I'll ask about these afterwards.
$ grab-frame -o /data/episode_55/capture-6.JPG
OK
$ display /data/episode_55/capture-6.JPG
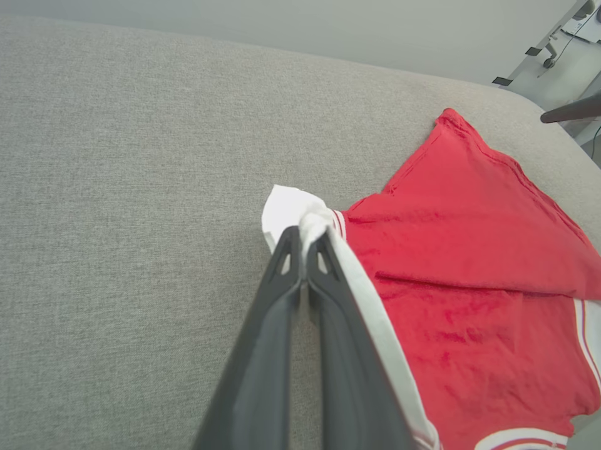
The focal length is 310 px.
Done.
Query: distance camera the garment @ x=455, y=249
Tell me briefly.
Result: 27.2 centimetres, roughly.
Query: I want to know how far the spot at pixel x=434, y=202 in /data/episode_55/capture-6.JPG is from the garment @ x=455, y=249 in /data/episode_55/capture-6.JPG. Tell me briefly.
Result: 5.2 centimetres or so.
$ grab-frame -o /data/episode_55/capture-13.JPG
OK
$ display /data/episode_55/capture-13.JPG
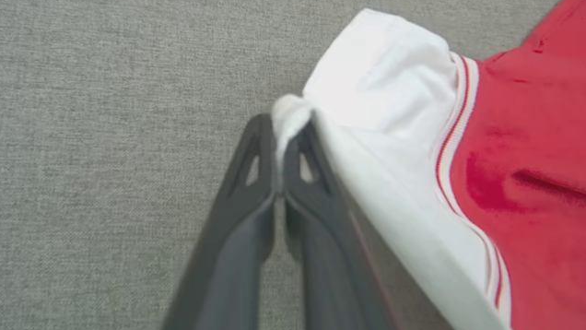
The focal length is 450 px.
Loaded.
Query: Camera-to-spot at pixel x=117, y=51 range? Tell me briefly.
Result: It's roughly 18.8 centimetres from the lens.
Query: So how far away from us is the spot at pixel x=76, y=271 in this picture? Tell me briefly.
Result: I'd estimate 16.4 centimetres.
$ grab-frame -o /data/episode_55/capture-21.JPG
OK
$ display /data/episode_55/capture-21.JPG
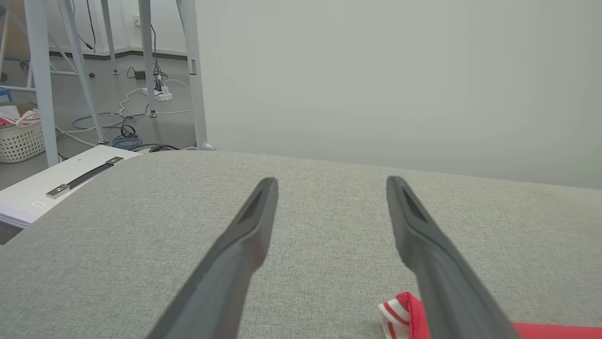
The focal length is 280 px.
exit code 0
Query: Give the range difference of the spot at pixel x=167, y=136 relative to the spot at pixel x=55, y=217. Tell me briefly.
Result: The gap is 102.1 centimetres.
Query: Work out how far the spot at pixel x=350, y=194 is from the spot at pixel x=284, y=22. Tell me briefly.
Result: Roughly 41.6 centimetres in a straight line.
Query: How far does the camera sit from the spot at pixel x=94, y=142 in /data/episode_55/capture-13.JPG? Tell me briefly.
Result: Its depth is about 17.5 centimetres.
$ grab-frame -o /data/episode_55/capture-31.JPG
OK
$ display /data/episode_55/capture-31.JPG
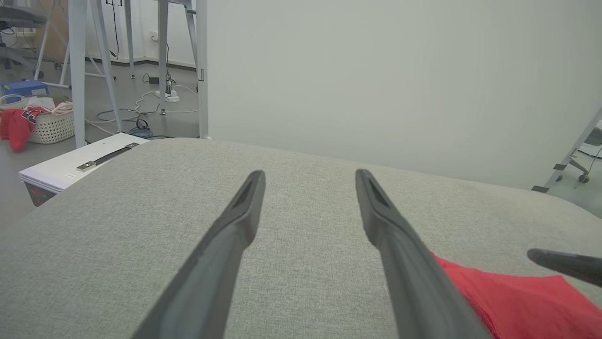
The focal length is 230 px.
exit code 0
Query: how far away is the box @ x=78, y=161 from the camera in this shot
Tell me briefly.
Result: Looks like 66.1 centimetres.
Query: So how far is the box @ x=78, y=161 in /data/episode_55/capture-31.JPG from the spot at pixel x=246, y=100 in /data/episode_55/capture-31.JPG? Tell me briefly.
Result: Roughly 53.7 centimetres.
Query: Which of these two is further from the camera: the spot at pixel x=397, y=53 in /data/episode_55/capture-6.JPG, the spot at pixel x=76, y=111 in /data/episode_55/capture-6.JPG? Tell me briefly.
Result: The farther one is the spot at pixel x=397, y=53 in /data/episode_55/capture-6.JPG.
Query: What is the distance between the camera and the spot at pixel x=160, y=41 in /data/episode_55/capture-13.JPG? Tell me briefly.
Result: Roughly 19.5 centimetres.
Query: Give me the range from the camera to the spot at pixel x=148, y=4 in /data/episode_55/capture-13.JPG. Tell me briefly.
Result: 19.9 centimetres or so.
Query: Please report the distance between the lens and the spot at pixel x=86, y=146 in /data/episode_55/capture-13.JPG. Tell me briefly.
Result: It's about 17.4 centimetres away.
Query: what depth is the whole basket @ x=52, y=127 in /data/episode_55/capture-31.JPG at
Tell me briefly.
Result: The camera is 97.3 centimetres from the whole basket @ x=52, y=127 in /data/episode_55/capture-31.JPG.
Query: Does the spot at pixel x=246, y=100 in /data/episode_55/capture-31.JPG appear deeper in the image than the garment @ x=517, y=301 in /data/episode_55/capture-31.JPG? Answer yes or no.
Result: yes
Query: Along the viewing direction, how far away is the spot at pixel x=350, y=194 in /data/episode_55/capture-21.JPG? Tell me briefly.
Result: Somewhere near 37.5 centimetres.
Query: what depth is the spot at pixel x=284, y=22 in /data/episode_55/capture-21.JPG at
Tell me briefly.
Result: Its depth is about 58.2 centimetres.
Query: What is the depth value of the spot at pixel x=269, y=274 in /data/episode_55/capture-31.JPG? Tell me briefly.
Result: That's 23.7 centimetres.
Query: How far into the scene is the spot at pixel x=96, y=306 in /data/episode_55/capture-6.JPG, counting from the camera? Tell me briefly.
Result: Depth: 17.8 centimetres.
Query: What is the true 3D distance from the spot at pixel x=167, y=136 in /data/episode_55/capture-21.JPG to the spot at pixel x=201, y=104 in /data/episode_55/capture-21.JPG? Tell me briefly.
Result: Just about 75.6 centimetres.
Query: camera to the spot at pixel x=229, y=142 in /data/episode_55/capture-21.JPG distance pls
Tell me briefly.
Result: Maybe 74.8 centimetres.
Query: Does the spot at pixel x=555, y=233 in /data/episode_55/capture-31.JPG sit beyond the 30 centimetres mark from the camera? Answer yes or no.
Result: yes
